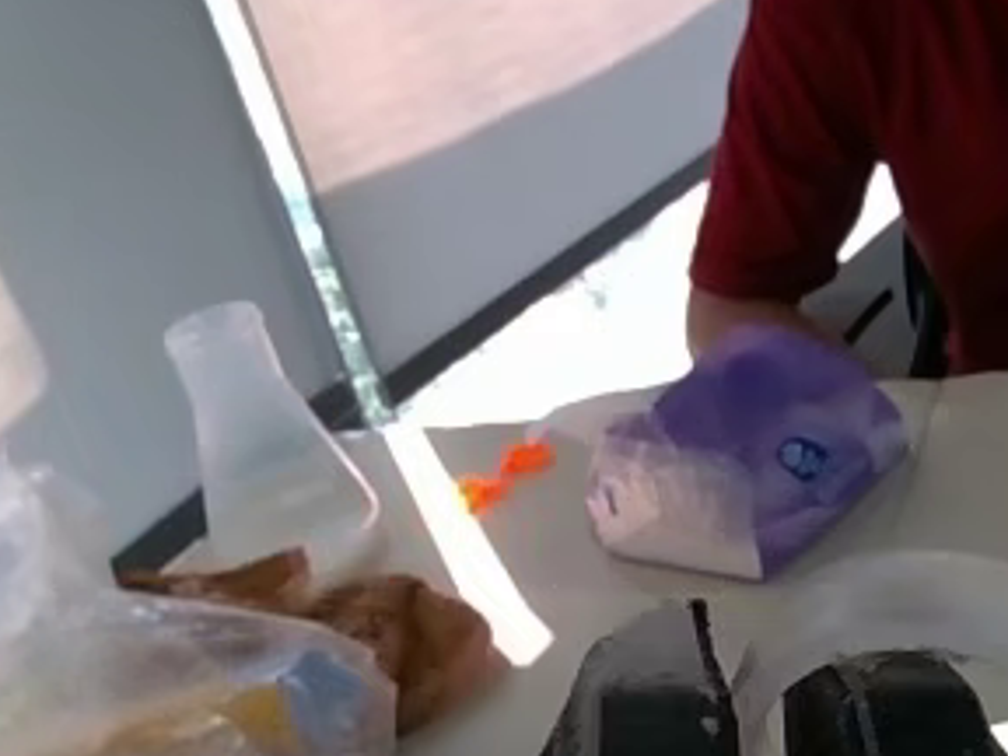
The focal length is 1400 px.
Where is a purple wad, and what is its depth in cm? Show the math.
Pixel: (757, 449)
Edges: (620, 554), (863, 370)
Size in the image = √((863 − 620)² + (554 − 370)²) = 305 px
True size ≈ 14.0 cm
Depth = focal length × true size ÷ size in the image = 1400 × 14.0 ÷ 305 = 64.3 cm
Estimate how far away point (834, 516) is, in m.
0.602
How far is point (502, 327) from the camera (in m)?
1.283
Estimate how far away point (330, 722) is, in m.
0.452
